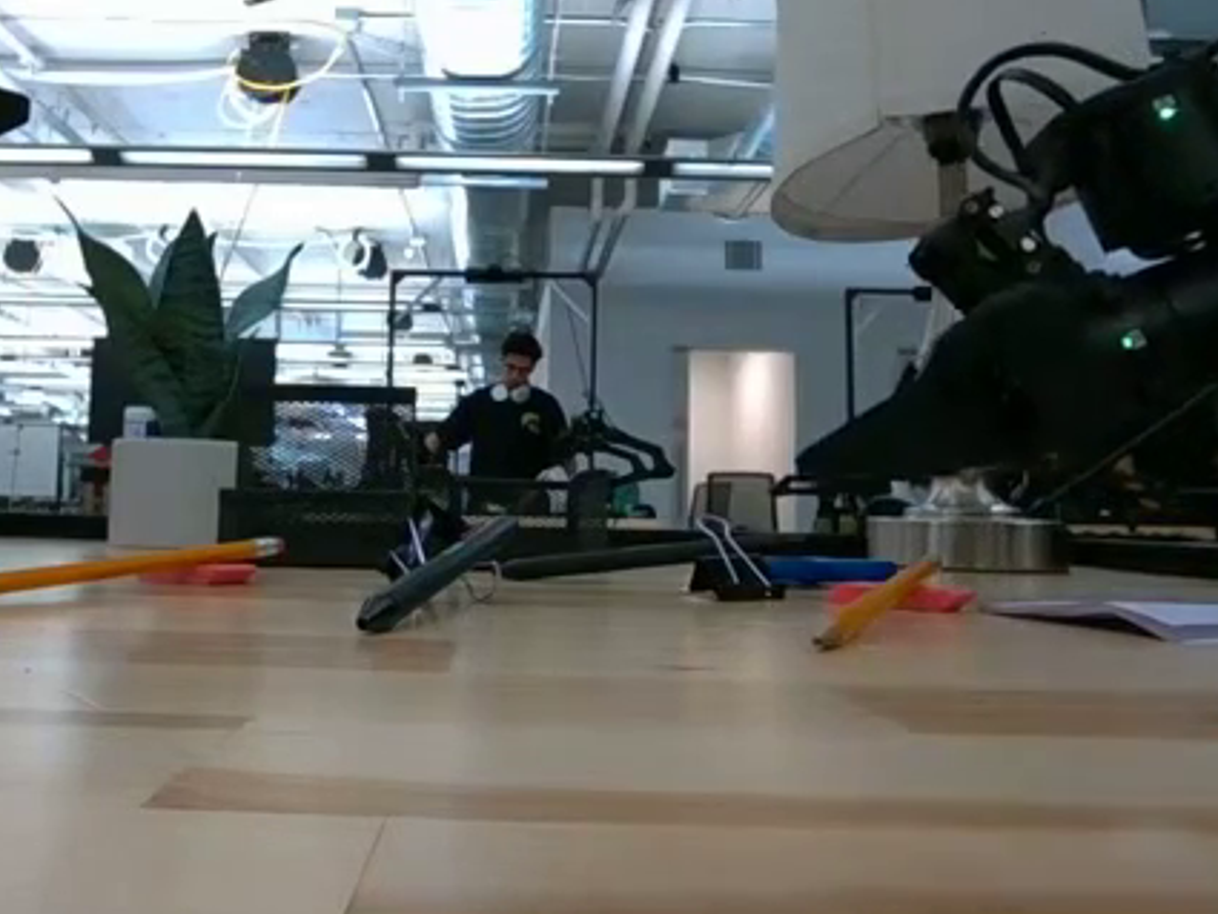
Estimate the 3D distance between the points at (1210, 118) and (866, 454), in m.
0.195
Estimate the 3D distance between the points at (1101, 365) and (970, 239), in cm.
9.0
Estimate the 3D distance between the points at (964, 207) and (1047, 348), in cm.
9.3
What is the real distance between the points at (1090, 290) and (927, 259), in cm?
6.7
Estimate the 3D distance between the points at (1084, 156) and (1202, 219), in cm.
5.1
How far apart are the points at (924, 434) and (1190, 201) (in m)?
0.141
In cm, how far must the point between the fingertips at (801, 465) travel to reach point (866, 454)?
4.0
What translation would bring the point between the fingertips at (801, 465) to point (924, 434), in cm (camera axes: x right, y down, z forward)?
3.7, -1.5, -4.4
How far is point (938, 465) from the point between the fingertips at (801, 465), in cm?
6.4
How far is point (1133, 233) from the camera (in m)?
0.405
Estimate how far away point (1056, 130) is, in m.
0.413
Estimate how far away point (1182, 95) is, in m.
0.383
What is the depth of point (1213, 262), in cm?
37.9
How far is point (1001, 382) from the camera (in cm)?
35.9
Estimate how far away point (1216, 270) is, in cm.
37.6
